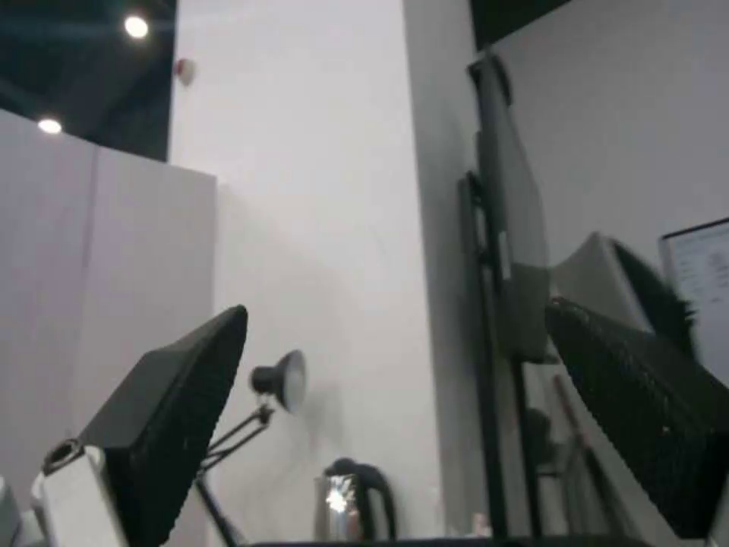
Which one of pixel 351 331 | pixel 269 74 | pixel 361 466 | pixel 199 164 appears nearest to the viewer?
pixel 361 466

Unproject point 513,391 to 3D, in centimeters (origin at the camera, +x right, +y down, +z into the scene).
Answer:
(56.6, 32.6, 141.9)

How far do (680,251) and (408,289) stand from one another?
2.216m

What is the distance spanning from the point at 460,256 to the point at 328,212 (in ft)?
1.399

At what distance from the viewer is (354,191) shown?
110.6 centimetres

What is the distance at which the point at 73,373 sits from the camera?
1.034 metres

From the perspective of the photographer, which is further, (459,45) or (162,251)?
(459,45)

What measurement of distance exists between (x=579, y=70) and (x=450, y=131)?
2.445 meters

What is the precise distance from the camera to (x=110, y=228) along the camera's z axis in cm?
115.6

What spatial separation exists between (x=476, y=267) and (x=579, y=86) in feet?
8.861

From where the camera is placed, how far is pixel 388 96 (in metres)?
1.083

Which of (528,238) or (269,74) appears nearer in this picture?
(528,238)

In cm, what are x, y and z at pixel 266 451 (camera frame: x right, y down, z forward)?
(-31.4, 40.7, 115.8)

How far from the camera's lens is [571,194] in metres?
2.922

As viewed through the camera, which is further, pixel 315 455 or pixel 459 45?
pixel 459 45

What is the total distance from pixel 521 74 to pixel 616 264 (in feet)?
7.383

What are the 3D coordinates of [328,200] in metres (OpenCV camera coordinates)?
(-0.120, -0.185, 1.155)

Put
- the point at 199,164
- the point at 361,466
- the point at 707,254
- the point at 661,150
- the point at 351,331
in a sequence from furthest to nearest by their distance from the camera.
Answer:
the point at 661,150 > the point at 707,254 > the point at 199,164 > the point at 351,331 > the point at 361,466

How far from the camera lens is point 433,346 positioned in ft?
3.073

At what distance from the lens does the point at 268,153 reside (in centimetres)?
132.5

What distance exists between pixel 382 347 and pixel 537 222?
77.7 cm

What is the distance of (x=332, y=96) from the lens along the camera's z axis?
3.934 feet

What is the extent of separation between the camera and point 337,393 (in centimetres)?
105.0
